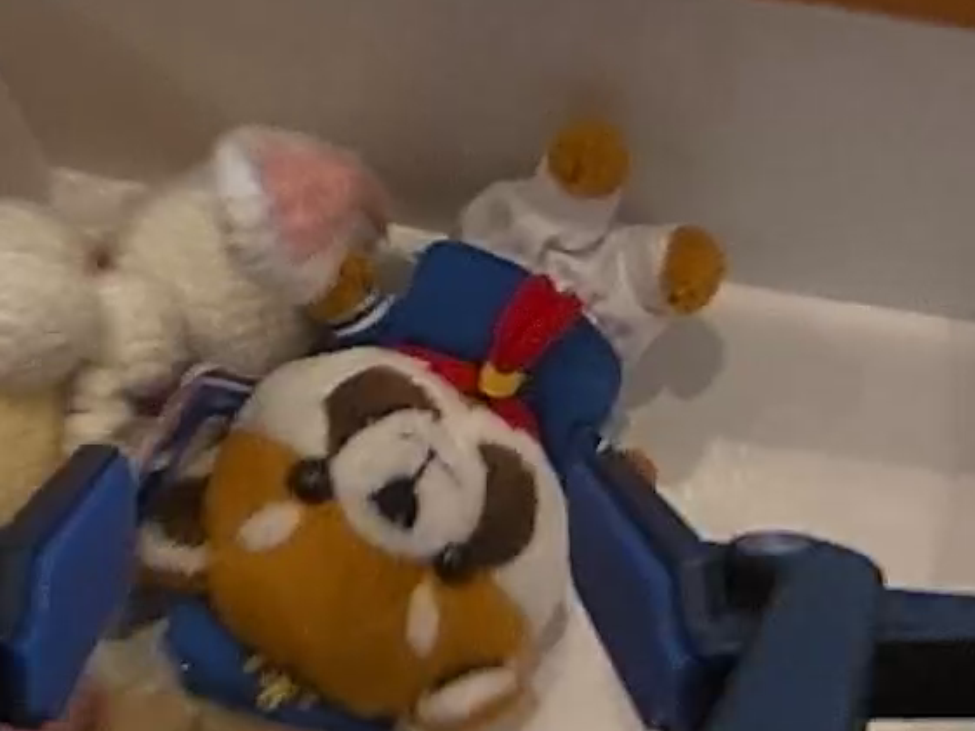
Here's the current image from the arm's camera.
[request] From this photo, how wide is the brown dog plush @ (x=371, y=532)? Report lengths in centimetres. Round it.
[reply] 7 centimetres
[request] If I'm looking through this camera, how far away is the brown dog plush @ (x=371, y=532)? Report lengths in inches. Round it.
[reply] 9 inches
